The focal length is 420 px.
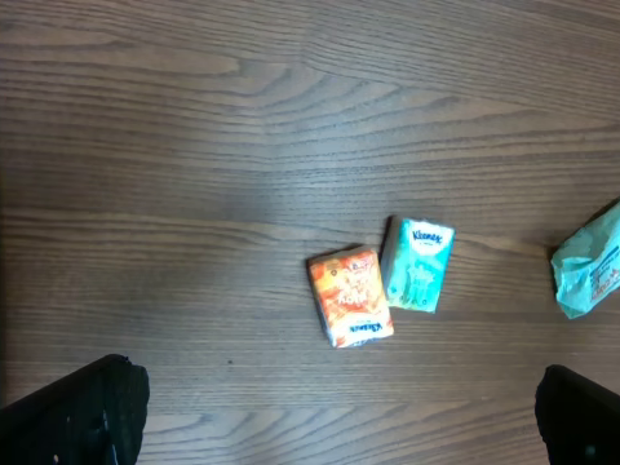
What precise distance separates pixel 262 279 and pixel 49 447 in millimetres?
271

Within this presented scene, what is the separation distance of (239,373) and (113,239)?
0.145m

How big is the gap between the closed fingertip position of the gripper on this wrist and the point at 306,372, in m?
0.281

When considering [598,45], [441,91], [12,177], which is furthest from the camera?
[598,45]

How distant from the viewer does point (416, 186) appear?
1.170 feet

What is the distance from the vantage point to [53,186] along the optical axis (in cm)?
30.5

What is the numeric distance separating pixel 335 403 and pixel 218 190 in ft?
0.692

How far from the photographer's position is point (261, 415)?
36.0cm

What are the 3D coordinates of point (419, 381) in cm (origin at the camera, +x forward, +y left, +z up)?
(38.5, -10.2, -14.0)

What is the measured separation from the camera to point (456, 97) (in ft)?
1.154

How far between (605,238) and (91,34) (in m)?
0.451

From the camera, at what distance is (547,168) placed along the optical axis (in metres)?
0.379

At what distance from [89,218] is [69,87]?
3.59 inches

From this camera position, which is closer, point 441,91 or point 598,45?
point 441,91

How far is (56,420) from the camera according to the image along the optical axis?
73 millimetres

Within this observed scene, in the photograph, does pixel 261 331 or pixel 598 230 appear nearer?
pixel 261 331

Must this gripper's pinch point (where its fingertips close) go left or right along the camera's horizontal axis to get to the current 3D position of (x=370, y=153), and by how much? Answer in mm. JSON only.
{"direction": "right", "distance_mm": 44}

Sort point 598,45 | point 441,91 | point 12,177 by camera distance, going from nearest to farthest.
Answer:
point 12,177 < point 441,91 < point 598,45

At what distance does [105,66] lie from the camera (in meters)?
0.300

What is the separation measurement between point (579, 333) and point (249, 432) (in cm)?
34.1

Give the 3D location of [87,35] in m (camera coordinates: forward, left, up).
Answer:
(0.295, 0.151, 0.134)

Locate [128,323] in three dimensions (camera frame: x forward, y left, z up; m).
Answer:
(0.329, 0.138, -0.070)

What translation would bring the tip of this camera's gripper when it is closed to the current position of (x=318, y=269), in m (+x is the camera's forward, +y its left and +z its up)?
(0.231, -0.001, 0.005)

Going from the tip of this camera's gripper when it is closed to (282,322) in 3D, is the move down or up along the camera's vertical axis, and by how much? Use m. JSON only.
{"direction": "down", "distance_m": 0.041}

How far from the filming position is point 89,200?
12.23 inches

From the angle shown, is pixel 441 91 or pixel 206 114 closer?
pixel 206 114

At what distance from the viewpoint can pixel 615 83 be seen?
38.0cm
